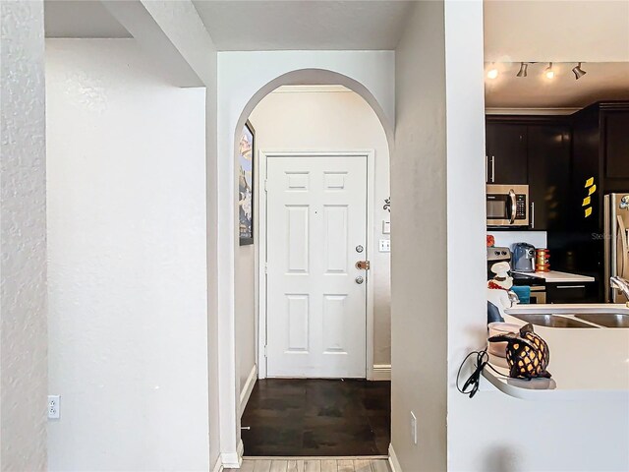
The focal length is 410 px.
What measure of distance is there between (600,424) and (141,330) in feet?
6.37

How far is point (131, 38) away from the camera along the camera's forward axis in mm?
2018

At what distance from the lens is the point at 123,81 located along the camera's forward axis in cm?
202

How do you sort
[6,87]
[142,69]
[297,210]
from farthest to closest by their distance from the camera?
[297,210], [142,69], [6,87]

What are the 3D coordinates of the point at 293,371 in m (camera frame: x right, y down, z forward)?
(-0.19, 1.22, 3.71)

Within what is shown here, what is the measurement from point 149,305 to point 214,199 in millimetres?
628

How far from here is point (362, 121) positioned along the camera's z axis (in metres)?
3.60

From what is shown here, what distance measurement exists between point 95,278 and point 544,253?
3.55 metres

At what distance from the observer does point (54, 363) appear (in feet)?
6.70

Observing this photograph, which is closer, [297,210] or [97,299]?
[97,299]

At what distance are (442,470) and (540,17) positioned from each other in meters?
1.93

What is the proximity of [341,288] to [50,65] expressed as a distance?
8.57 feet

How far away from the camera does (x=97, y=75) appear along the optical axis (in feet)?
6.61

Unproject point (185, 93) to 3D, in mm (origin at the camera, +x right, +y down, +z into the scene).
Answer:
(-632, -694, 2012)

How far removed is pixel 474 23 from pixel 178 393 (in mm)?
2023

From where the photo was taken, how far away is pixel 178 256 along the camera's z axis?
2027 millimetres

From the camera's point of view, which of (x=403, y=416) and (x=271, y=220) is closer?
(x=403, y=416)

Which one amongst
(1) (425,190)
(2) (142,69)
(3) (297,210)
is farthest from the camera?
(3) (297,210)

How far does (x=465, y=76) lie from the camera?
52.1 inches

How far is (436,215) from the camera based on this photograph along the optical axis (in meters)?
1.45

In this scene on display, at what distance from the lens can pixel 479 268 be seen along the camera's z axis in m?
1.33

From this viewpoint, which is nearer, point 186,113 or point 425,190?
point 425,190

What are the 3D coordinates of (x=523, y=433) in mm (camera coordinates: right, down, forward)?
(711, 671, 1401)
